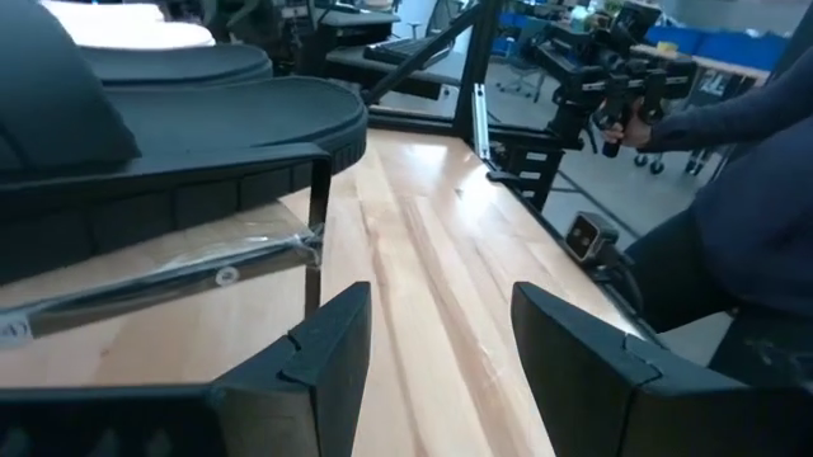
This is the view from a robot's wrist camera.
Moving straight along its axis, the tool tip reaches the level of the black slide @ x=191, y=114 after 0.070 m.
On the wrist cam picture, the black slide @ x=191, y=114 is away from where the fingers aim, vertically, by 0.044 m up.
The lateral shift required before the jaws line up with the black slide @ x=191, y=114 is 0.096 m to the left.
